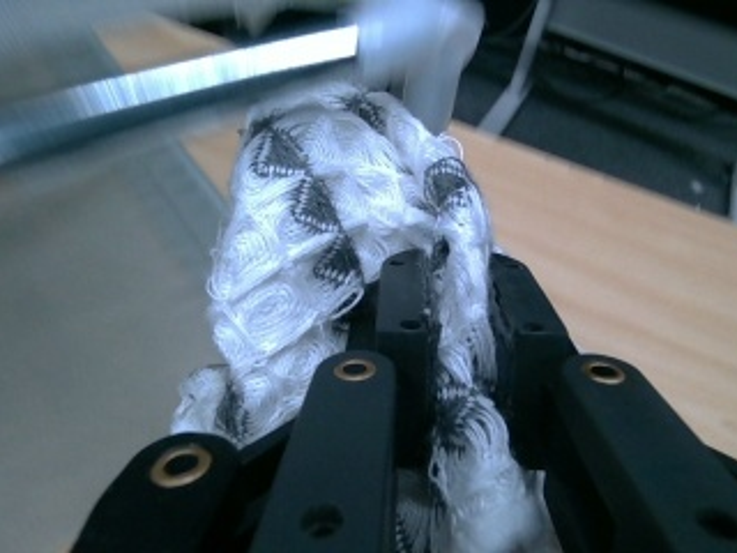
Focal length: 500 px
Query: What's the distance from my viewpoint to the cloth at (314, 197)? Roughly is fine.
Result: About 4 inches.
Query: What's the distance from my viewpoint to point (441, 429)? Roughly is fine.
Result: About 3 inches.
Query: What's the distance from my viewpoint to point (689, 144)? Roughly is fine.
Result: About 59 inches.
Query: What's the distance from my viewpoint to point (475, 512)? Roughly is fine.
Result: About 3 inches.
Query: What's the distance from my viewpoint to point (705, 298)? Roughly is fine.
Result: About 12 inches.
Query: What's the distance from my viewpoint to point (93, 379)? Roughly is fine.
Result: About 10 inches.
